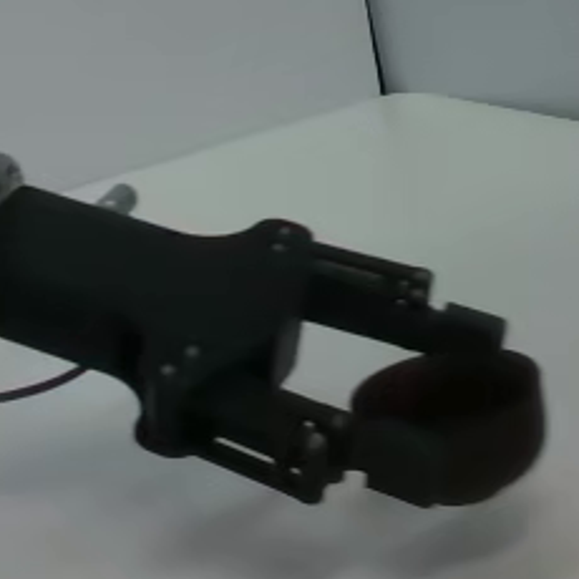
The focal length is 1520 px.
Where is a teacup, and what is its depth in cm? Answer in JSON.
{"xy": [456, 439], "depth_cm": 38.0}
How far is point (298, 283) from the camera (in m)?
0.41
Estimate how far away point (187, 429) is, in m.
0.39
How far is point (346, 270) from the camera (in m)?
0.42
